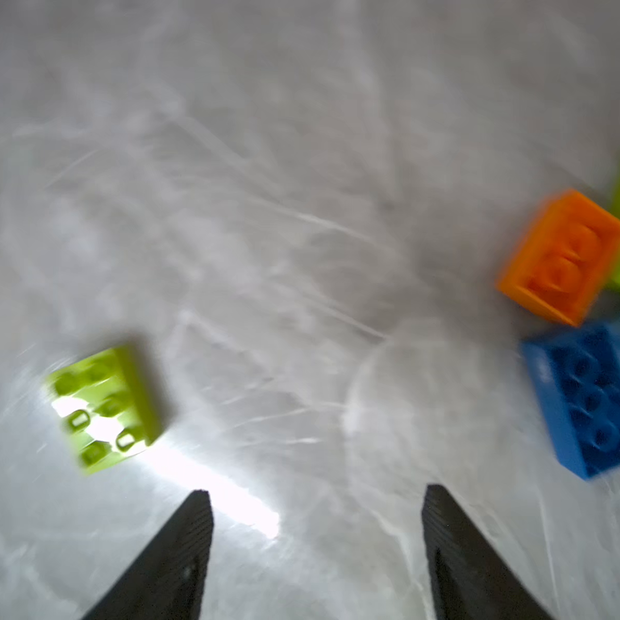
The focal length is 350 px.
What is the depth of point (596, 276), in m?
0.16
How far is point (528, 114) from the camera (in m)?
0.18
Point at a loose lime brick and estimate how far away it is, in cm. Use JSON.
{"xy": [105, 407], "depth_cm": 16.0}
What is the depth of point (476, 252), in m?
0.18
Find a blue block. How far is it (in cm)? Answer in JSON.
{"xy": [616, 389], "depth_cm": 16.7}
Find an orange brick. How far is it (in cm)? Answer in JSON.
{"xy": [566, 257], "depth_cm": 16.1}
